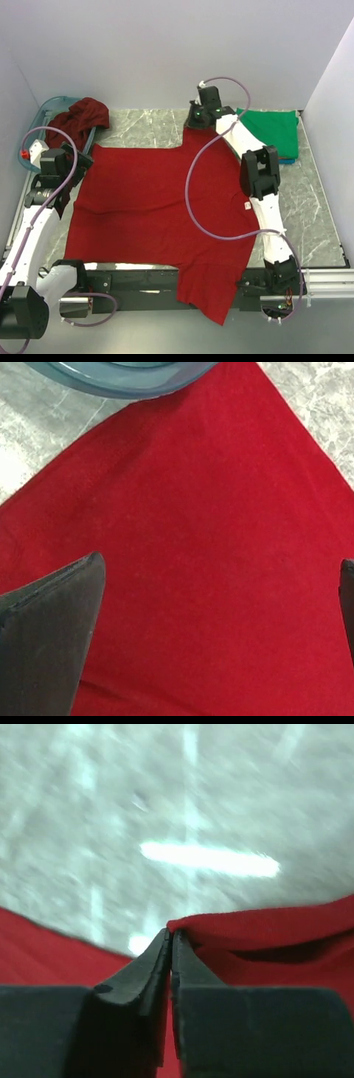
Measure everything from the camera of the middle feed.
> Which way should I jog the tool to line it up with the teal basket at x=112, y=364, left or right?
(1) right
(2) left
2
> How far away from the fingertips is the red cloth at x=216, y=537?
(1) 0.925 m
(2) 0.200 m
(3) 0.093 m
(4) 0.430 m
2
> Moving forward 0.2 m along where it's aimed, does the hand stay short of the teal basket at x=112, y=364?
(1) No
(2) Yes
1
